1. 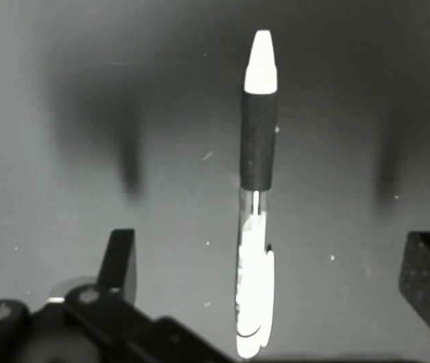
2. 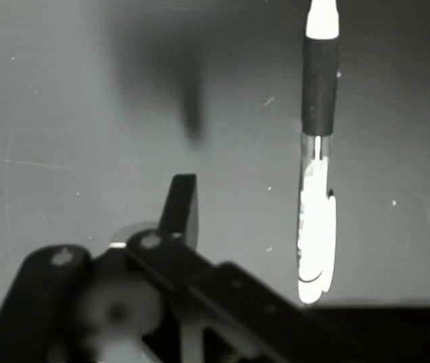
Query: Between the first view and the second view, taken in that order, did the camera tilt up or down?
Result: down
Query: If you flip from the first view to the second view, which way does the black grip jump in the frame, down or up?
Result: up
